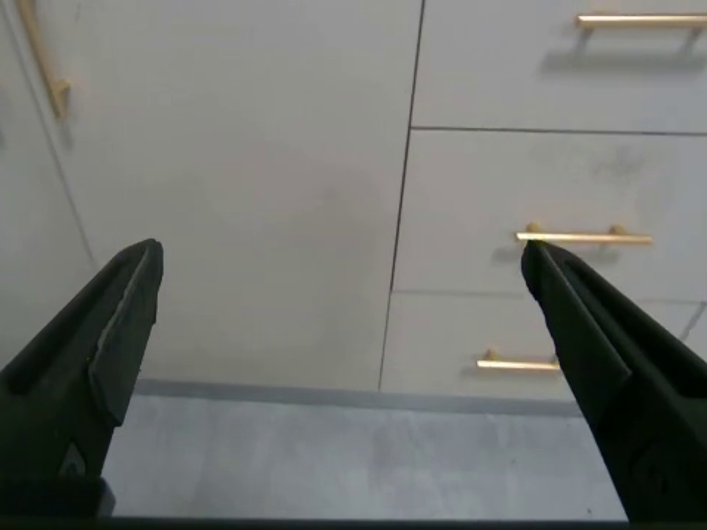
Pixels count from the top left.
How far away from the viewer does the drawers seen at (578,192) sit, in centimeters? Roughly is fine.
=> Maybe 52 centimeters.
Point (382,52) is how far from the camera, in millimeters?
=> It's about 435 millimeters away.
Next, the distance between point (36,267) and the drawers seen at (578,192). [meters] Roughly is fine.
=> 0.65 meters
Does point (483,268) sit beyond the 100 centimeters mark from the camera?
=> nope
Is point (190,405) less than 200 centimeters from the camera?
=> yep
